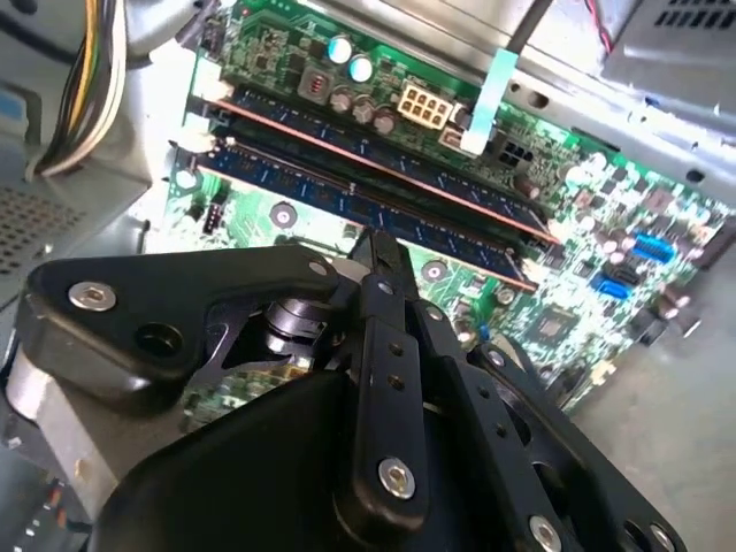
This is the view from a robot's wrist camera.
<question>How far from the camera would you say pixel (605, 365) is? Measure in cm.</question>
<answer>~24.7 cm</answer>
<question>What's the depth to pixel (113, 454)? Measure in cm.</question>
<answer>~5.9 cm</answer>
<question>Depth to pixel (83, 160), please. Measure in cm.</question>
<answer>~19.4 cm</answer>
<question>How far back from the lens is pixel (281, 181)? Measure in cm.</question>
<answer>~16.7 cm</answer>
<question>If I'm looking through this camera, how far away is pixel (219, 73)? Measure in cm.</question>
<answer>~17.1 cm</answer>
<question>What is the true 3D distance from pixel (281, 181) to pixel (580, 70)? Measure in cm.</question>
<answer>~13.2 cm</answer>
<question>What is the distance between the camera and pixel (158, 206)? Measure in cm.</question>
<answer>~20.6 cm</answer>
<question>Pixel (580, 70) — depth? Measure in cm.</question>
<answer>~18.7 cm</answer>
